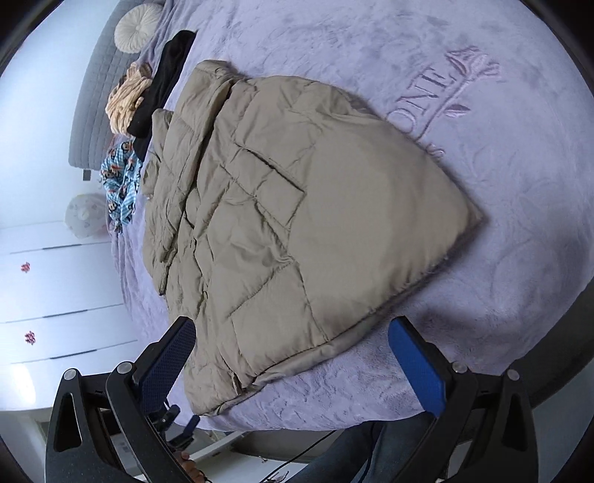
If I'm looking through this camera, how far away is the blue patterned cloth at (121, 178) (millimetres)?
818 millimetres
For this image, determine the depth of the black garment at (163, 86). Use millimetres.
513 millimetres
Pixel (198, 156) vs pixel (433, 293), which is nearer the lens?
pixel (433, 293)
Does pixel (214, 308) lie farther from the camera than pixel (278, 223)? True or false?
true
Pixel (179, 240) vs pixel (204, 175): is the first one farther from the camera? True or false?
true
